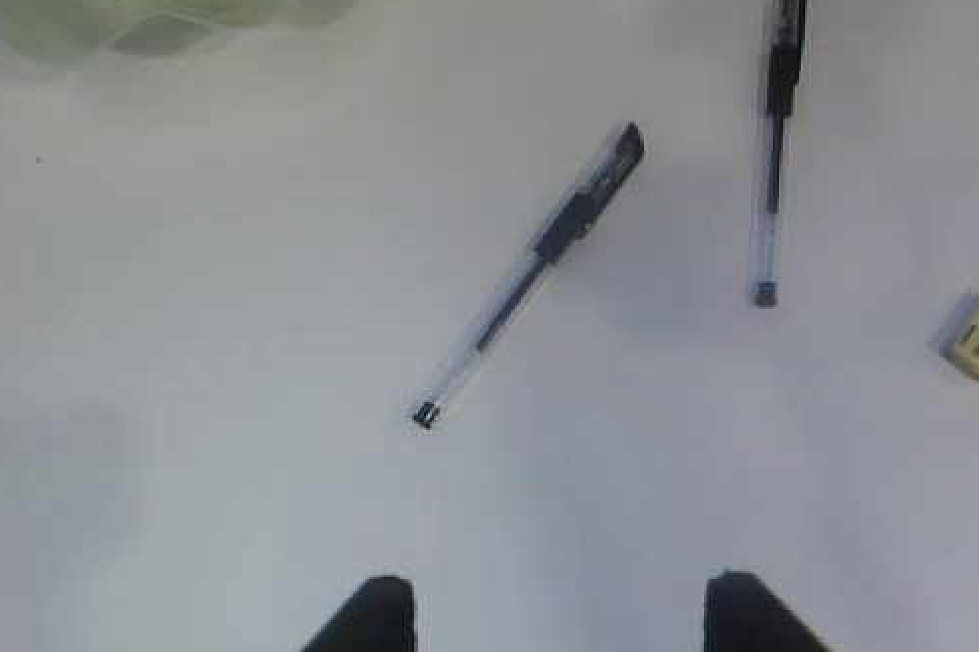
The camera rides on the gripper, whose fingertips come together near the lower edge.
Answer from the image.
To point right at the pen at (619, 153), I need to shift 2.6 centimeters to the right and 1.9 centimeters up.
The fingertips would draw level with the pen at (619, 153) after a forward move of 30.5 centimeters.
